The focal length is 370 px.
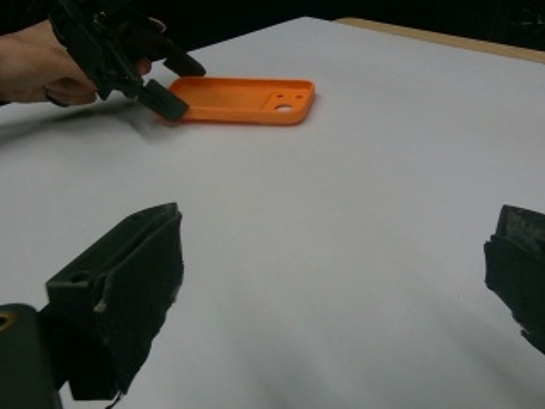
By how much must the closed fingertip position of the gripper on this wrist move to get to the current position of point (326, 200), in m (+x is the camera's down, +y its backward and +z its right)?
(-0.009, -0.131, 0.019)

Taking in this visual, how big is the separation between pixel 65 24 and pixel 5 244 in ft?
0.593

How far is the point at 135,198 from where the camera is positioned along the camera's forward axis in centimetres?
27.8

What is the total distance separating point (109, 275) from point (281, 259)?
149mm

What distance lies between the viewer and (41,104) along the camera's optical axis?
46.0cm

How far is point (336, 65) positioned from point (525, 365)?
0.368 metres

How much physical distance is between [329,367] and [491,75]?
34.1 centimetres

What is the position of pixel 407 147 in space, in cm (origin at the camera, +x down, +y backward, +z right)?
(-4.4, -27.6, 10.3)

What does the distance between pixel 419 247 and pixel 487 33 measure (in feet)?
5.096

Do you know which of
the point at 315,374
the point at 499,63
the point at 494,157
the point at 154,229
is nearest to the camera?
the point at 154,229

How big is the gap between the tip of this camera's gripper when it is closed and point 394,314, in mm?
85

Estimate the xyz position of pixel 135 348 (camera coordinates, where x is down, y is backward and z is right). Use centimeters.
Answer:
(2.7, -7.2, -2.6)

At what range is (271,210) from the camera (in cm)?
24.3

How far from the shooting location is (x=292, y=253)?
0.694 feet

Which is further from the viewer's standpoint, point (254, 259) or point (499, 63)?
point (499, 63)

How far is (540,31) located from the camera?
1494 mm

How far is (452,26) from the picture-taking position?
1.397m

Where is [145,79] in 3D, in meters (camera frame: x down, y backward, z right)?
(-0.158, -0.476, -0.159)

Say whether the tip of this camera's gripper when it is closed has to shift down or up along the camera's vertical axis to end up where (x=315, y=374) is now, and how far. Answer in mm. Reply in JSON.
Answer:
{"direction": "down", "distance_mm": 65}

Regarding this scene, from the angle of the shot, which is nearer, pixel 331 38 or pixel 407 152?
pixel 407 152

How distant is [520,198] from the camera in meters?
0.215

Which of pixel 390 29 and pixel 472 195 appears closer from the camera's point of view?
pixel 472 195

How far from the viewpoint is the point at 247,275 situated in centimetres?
20.3

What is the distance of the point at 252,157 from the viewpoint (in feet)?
0.974

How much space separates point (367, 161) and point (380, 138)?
0.035 m

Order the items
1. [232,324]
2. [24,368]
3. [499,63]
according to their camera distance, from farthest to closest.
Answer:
[499,63]
[232,324]
[24,368]

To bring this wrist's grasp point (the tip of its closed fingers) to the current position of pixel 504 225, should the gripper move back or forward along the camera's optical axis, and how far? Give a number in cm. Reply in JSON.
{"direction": "back", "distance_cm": 2.9}
